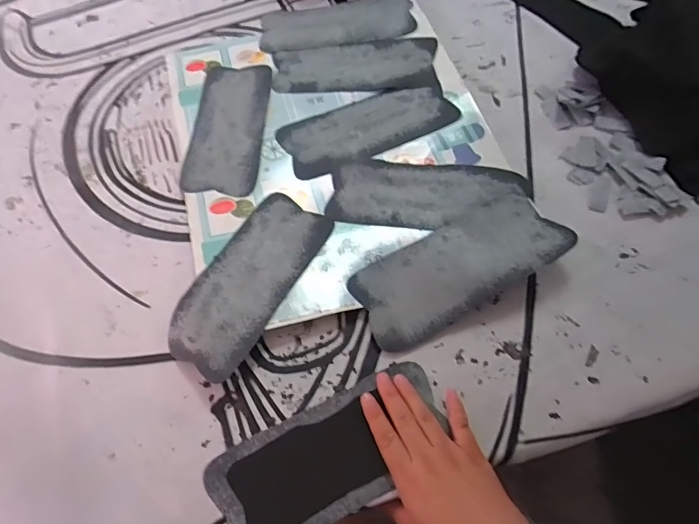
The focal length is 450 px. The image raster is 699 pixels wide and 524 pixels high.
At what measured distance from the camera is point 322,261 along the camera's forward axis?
510 millimetres

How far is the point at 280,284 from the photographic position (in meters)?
0.486

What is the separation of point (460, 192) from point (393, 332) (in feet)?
0.629

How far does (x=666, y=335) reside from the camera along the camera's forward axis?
48.9 cm

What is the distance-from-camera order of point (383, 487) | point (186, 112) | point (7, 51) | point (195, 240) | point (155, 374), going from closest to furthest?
point (383, 487) < point (155, 374) < point (195, 240) < point (186, 112) < point (7, 51)

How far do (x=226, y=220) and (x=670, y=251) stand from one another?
1.641 ft

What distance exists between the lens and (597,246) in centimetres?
53.2

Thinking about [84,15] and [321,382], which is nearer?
[321,382]

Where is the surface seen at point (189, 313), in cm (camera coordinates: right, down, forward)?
(-16.9, 5.4, 46.2)

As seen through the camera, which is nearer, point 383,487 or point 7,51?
point 383,487

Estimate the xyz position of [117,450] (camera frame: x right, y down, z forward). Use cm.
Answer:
(-22.7, 18.5, 42.2)

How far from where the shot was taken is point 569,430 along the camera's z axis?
44.1cm

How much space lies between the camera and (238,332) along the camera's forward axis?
1.488ft

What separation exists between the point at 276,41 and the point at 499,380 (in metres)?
0.570

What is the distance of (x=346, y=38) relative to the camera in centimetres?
68.9

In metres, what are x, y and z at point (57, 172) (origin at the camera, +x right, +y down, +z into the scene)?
(-0.391, -0.120, 0.570)

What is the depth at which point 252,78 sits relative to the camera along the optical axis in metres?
0.655

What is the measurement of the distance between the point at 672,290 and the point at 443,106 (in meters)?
0.343

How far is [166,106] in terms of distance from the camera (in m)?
0.627

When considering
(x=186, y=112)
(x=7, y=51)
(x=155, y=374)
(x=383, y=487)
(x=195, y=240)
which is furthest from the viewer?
(x=7, y=51)

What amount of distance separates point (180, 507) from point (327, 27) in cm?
67.6

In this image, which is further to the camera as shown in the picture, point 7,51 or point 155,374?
point 7,51

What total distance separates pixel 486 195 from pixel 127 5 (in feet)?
2.204
